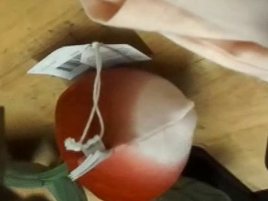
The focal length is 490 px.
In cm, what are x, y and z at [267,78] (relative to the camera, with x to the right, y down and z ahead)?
(5.5, -1.0, 22.3)

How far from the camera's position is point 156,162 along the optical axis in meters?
0.256

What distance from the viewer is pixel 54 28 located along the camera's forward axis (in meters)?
0.275

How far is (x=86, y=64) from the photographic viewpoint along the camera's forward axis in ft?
0.950

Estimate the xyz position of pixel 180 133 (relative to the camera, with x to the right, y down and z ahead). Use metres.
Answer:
(0.023, 0.016, 0.262)

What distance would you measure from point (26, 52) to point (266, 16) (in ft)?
0.507

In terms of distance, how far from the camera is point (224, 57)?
8.43 inches

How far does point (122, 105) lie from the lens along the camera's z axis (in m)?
0.255

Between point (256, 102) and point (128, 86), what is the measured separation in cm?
9.6

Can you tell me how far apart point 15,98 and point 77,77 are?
5.0cm

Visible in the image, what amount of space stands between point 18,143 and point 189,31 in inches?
8.26

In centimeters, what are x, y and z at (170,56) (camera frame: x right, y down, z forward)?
(2.0, -2.5, 29.1)

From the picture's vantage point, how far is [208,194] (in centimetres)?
34.0

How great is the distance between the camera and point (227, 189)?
0.387 meters

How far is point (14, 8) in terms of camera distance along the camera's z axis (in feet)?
0.866

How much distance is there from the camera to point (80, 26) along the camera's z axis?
0.273 metres

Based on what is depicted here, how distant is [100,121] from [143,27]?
0.199 ft
